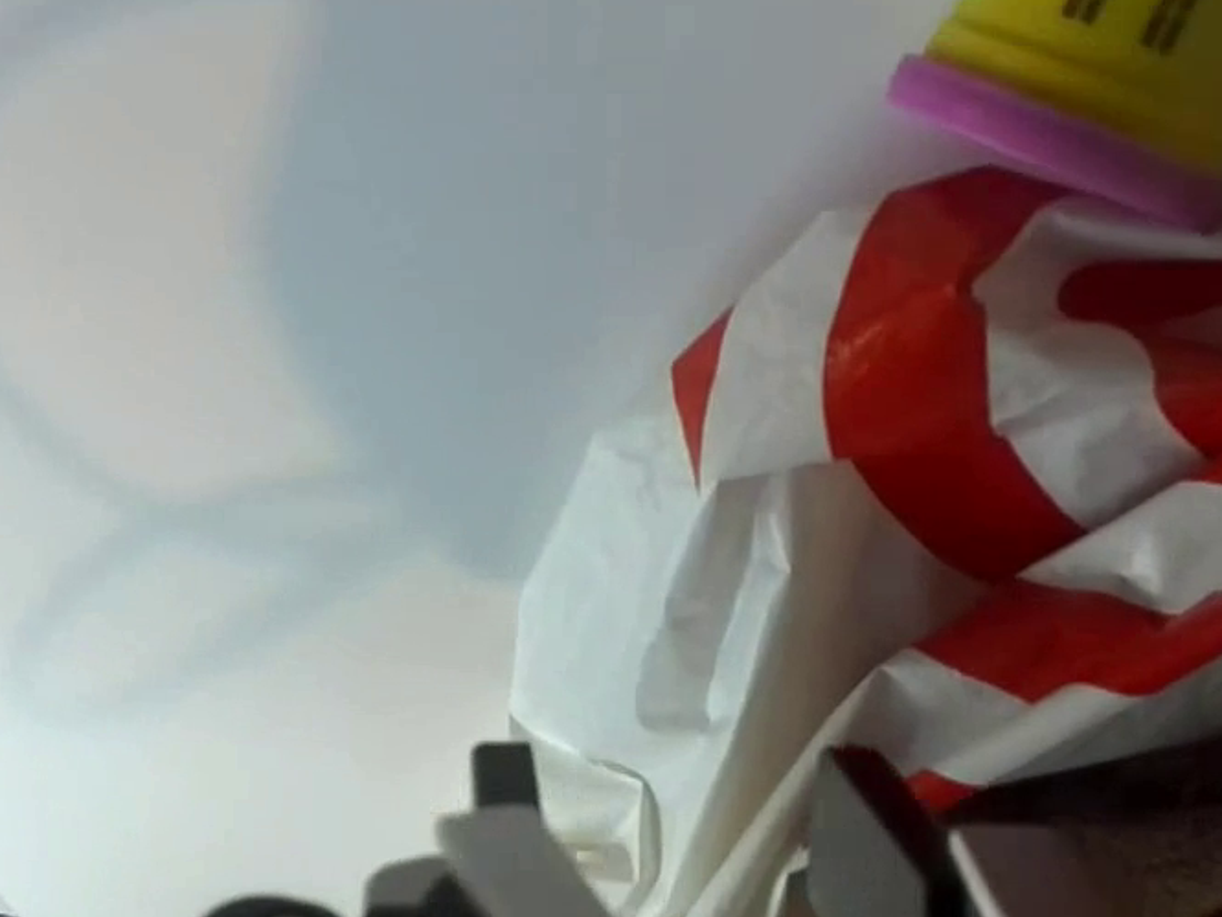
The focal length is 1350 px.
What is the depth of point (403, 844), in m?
0.345
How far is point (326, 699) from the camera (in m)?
0.322
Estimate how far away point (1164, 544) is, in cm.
20.3
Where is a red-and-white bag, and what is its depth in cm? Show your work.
Location: (1079, 469)
Opposite edges: (921, 188), (1183, 741)
Size in the image = sqrt((1183 - 921)^2 + (741 - 188)^2) = 612 px
Real size ≈ 9.4 cm
Depth = focal length * real size / size in the image = 1350 * 9.4 / 612 = 20.7 cm
